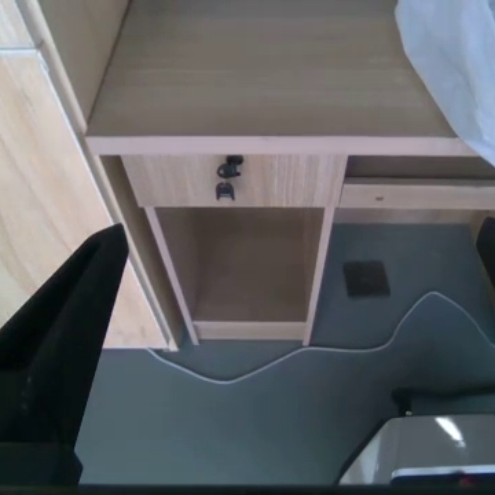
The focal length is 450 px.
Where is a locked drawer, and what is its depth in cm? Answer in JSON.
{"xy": [281, 180], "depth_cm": 63.5}
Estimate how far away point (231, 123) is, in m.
0.57
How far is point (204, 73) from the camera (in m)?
0.62
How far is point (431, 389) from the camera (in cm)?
109.7
